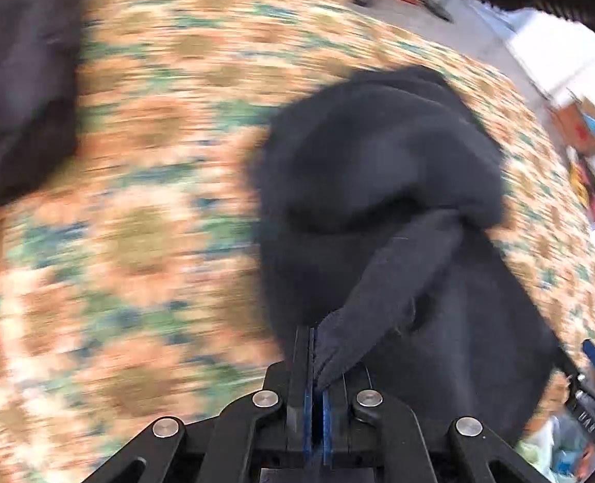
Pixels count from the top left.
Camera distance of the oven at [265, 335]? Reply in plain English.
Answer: I don't see any oven in this image.
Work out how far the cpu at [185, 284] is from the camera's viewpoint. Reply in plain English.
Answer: No cpu in view, so I can't say.
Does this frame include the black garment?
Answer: Yes
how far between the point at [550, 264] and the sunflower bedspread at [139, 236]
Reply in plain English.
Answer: The distance from the point at [550, 264] to the sunflower bedspread at [139, 236] is 436 mm.
